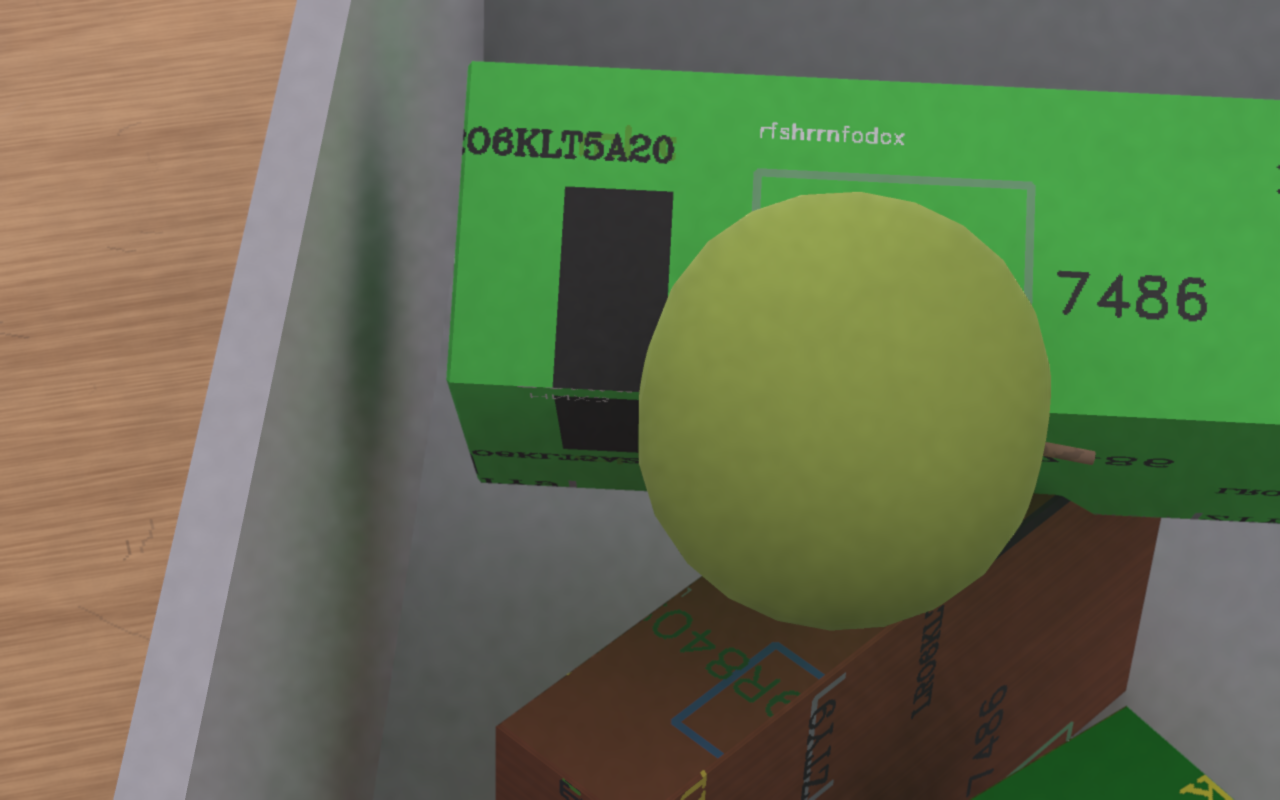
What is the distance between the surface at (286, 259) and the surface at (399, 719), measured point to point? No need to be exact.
Roughly 0.24 metres
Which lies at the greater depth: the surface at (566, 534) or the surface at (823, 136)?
The surface at (566, 534)
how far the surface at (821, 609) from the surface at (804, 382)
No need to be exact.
Roughly 0.04 metres
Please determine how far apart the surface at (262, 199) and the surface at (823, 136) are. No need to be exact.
Roughly 0.12 metres
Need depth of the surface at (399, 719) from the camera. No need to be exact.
Roughly 0.74 metres
